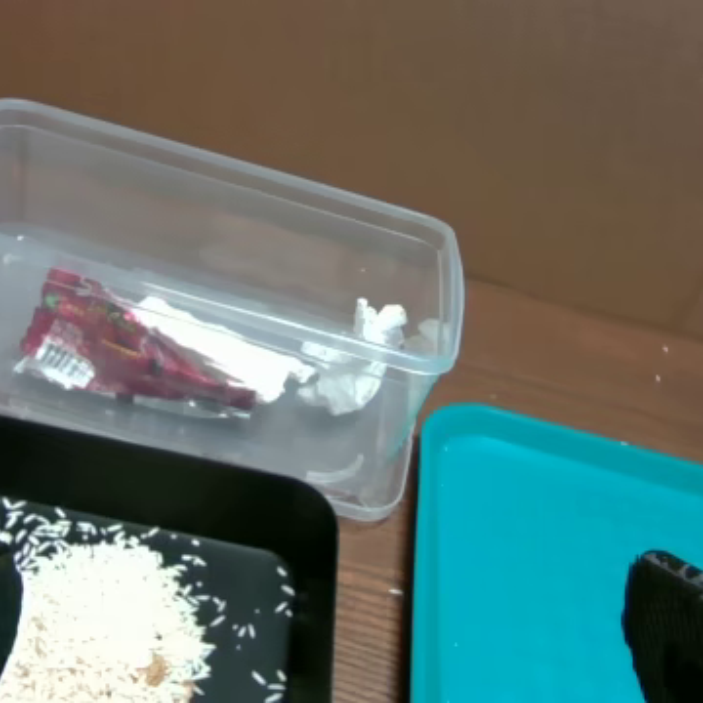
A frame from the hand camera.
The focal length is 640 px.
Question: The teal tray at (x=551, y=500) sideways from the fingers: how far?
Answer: Right: 132 millimetres.

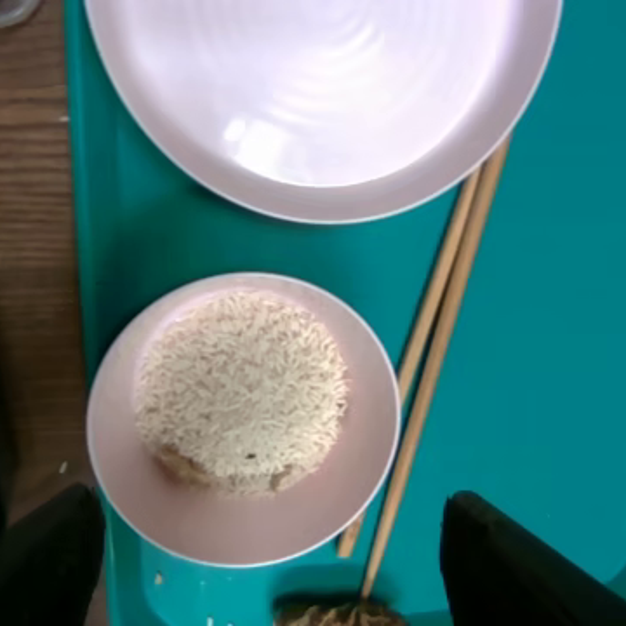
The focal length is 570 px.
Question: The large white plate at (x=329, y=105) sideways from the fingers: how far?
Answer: Right: 23 millimetres.

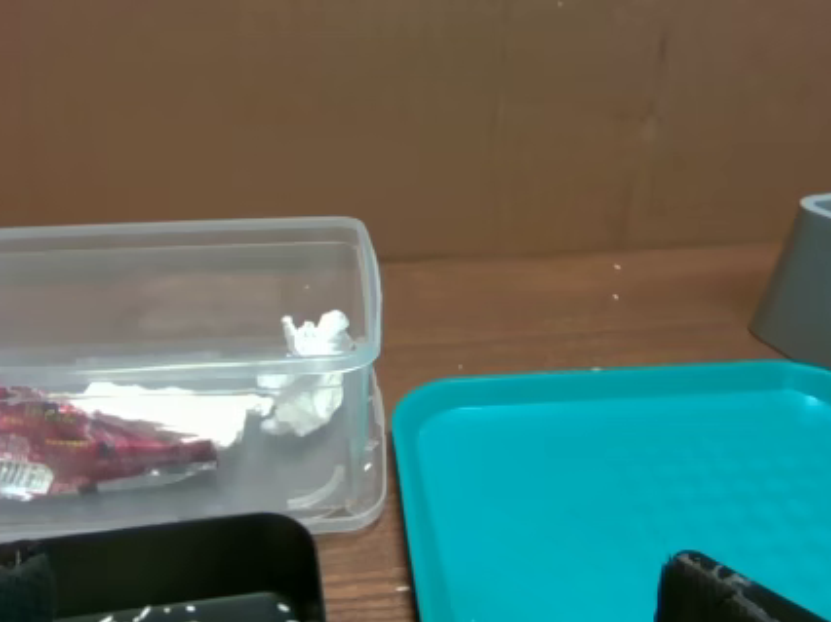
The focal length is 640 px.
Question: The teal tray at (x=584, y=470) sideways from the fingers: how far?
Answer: Right: 125 millimetres.

